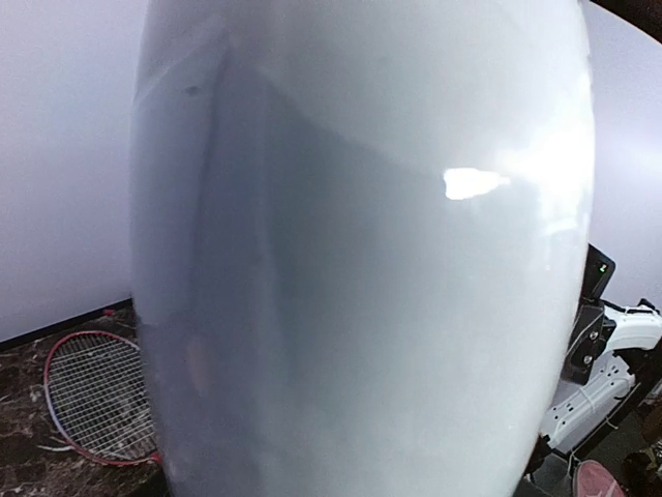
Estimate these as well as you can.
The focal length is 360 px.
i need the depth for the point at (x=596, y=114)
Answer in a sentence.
The point at (x=596, y=114) has a depth from the camera of 53.5 centimetres.
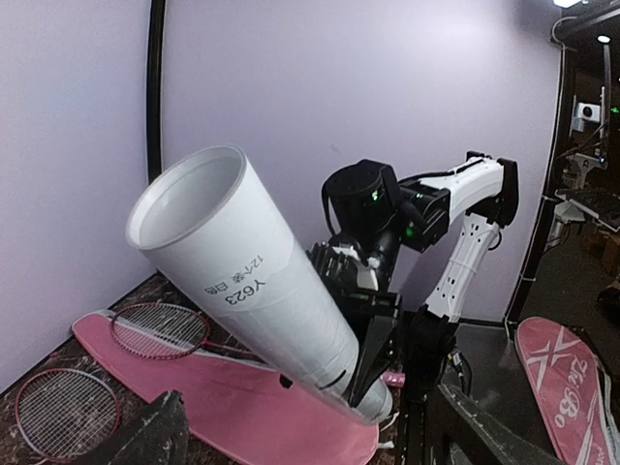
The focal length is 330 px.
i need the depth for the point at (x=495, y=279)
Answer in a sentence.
The point at (x=495, y=279) has a depth from the camera of 73.2 centimetres.
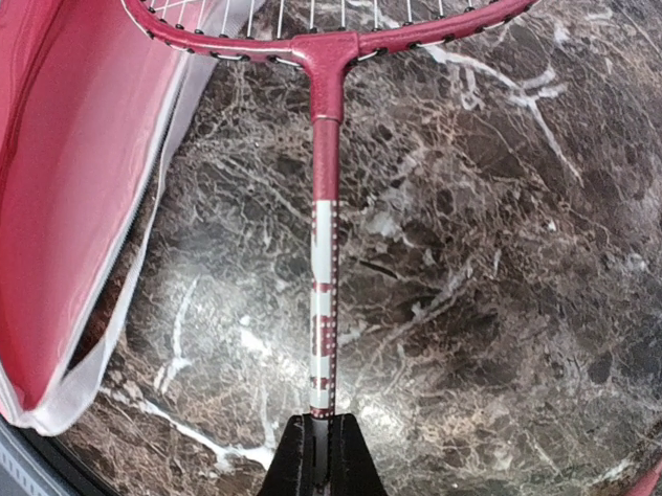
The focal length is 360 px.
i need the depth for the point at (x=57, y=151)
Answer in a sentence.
The point at (x=57, y=151) has a depth from the camera of 17.3 centimetres.
